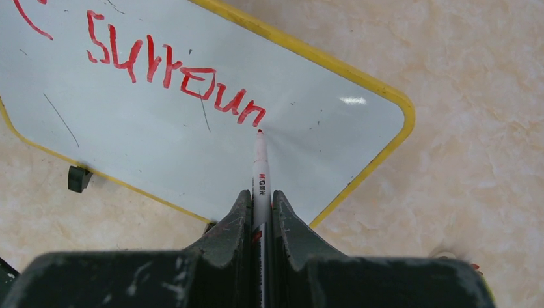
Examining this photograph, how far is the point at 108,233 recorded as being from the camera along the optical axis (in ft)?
1.027

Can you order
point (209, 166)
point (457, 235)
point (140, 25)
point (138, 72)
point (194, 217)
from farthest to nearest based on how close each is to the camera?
point (457, 235), point (194, 217), point (209, 166), point (138, 72), point (140, 25)

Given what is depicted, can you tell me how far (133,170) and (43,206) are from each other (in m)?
0.136

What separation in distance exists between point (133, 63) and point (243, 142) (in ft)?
0.290

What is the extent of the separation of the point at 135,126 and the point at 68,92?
55mm

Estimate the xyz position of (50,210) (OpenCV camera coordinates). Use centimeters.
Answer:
(-24.5, 6.2, 30.8)

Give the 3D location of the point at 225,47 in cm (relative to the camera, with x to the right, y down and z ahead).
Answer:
(-2.6, -6.0, 15.7)

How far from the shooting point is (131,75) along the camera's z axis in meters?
0.188

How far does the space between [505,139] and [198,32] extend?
0.390 m

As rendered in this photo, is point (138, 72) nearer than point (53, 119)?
Yes

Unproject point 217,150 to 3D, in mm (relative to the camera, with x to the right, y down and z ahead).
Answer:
(-42, -3, 216)

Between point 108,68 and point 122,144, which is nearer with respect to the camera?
point 108,68

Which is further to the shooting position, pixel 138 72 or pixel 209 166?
pixel 209 166

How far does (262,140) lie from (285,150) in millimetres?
25

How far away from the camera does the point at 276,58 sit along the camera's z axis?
0.505 feet

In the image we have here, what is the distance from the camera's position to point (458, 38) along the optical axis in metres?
0.342

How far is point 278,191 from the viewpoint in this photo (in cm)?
13.9

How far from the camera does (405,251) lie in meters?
0.341

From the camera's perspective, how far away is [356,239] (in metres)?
0.336

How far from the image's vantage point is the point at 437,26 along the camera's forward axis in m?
0.340

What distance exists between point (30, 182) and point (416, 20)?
481mm

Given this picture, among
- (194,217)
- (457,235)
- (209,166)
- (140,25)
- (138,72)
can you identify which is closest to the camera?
(140,25)

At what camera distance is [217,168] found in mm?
232
